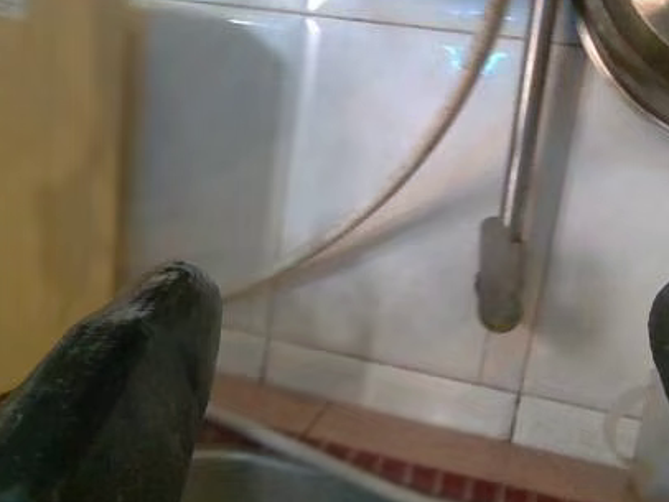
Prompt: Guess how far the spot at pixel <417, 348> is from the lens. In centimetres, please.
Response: approx. 48.0 centimetres

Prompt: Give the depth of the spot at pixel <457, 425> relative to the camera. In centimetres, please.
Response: approx. 47.8 centimetres

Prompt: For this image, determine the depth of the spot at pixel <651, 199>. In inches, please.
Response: approx. 16.4 inches

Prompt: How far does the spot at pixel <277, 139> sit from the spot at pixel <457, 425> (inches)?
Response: approx. 9.7 inches

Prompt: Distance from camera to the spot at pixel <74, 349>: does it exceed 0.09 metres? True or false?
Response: false

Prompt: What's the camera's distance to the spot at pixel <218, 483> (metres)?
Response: approx. 0.424 metres

